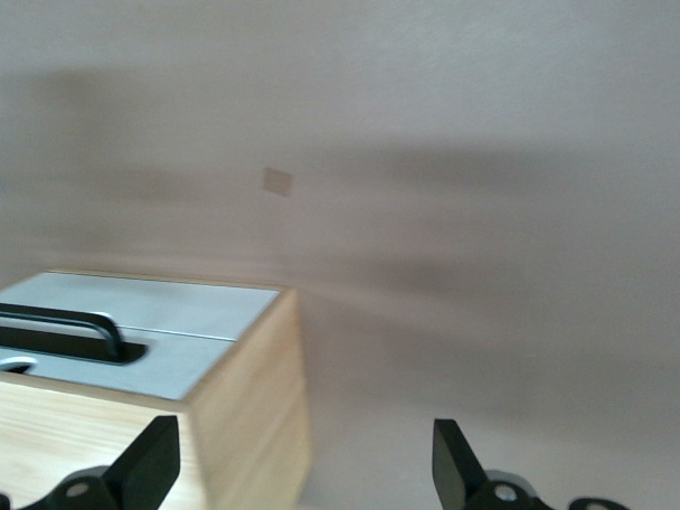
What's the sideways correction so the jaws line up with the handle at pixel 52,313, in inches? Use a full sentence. Lining my fingers up with the handle at pixel 52,313 takes a sideways move of 9.0 inches left.
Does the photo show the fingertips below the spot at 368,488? No.
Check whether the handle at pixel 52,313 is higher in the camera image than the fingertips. Yes.
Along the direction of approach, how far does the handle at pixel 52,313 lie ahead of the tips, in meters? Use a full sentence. Only counting the approach direction, the handle at pixel 52,313 is forward of the fingertip plane by 0.203 meters.
